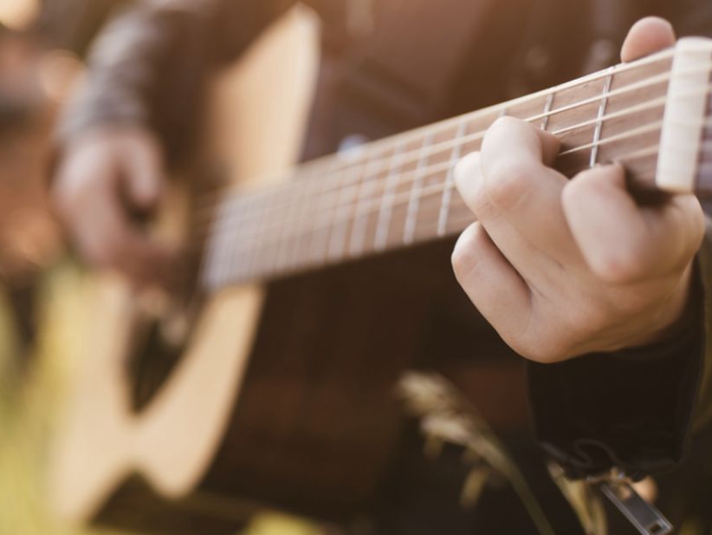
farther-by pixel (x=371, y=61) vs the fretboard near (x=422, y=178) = 257 mm
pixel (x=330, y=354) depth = 1207 mm
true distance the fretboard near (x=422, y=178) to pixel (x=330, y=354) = 407 mm
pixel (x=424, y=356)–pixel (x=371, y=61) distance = 281 mm
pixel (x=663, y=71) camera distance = 641 mm
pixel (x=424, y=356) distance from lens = 1177 mm
